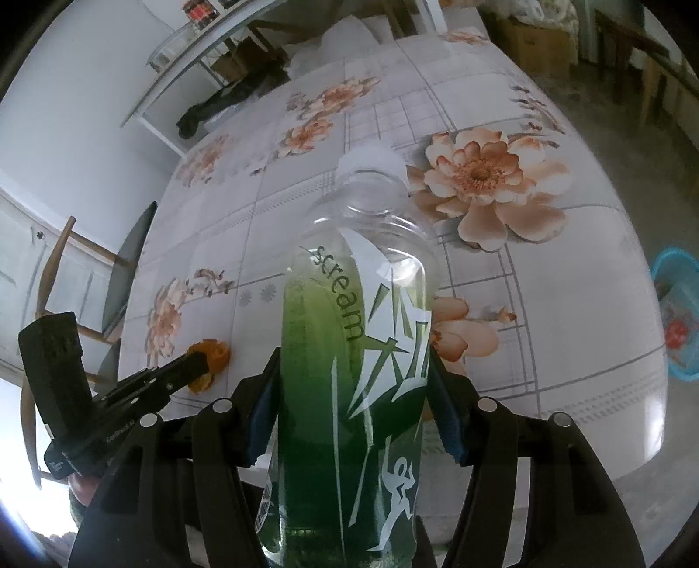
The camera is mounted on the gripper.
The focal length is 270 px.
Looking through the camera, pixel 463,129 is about 18.0cm away.
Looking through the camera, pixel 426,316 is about 9.8cm away.
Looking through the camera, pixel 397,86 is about 24.6cm away.
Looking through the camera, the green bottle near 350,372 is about 8.1cm away.
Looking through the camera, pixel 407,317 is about 9.2cm away.
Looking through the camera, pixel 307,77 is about 37.9cm away.
